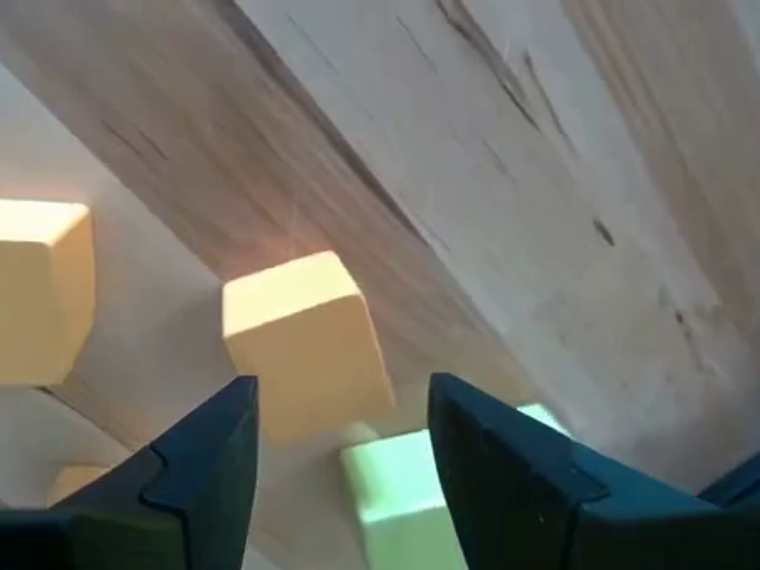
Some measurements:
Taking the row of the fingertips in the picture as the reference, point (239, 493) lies below it.
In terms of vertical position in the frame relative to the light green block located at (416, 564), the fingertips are further up.
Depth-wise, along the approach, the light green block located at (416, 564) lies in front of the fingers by 1 cm.
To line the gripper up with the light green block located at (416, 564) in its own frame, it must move 5 cm down.
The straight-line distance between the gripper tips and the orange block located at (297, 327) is 2 cm.
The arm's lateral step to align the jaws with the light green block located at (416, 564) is 2 cm to the right.
